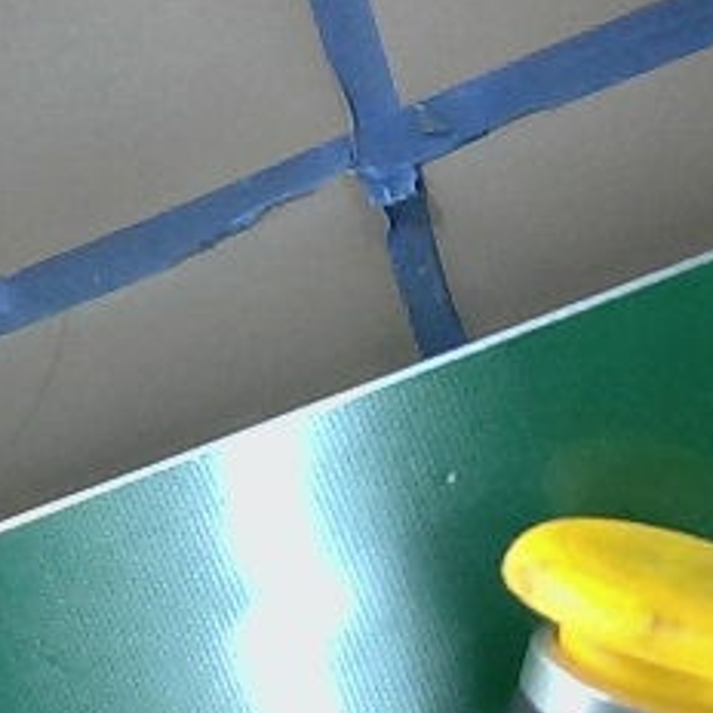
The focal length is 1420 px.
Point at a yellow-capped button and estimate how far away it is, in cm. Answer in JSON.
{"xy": [683, 625], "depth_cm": 15.4}
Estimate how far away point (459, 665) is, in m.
0.178
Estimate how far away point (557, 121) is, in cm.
23.8
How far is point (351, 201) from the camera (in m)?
0.247
